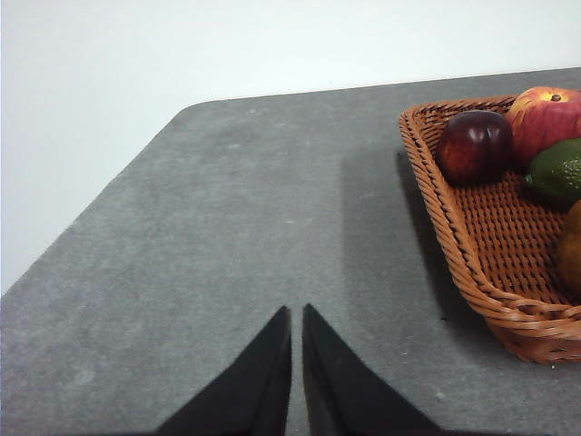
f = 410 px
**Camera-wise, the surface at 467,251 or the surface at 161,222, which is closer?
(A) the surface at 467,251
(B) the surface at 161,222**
(A)

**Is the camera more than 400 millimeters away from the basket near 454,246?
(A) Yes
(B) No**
(B)

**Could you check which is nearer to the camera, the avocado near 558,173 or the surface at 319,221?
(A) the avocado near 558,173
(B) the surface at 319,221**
(A)

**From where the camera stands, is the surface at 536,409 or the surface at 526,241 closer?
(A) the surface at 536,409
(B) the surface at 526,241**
(A)

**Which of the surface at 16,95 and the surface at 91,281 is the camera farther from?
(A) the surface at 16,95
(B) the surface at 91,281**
(A)

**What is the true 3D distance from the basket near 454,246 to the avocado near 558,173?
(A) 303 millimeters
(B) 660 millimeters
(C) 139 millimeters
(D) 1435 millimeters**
(C)

